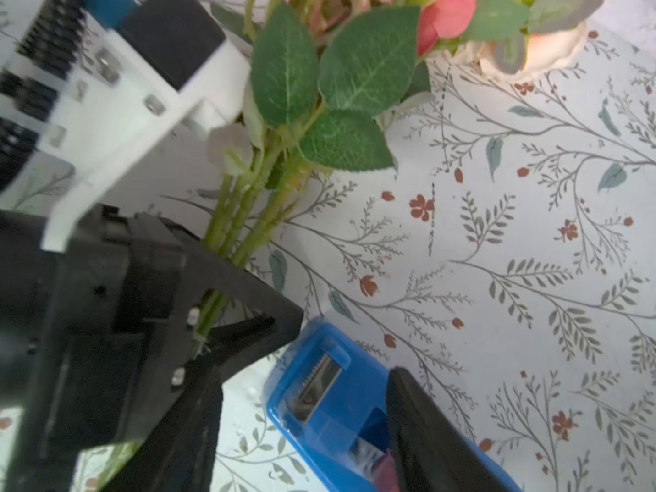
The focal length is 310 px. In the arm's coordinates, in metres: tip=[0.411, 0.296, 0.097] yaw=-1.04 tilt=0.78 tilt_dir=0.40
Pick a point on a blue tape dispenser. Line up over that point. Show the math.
Blue tape dispenser: at (330, 393)
Where the gripper would land: (289, 357)
Offset right in the image ≈ 0.018 m
Offset up in the image ≈ -0.011 m
Image right, in the arm's axes = (cos(yaw), sin(yaw)) = (cos(-1.04), sin(-1.04)) = (0.506, -0.862)
Image up, in the arm's axes = (-sin(yaw), cos(yaw)) = (0.862, 0.506)
Move = offset right * image right + offset up * image up = 0.018 * (0.506, -0.862) + (-0.011) * (0.862, 0.506) = (0.000, -0.021) m
Target = tip + move = (0.411, 0.296) + (0.000, -0.021) = (0.411, 0.275) m
Length of the move = sqrt(0.000^2 + (-0.021)^2) = 0.021 m
Lined up before the move (within 0.02 m)? 0.021 >= 0.02, so no
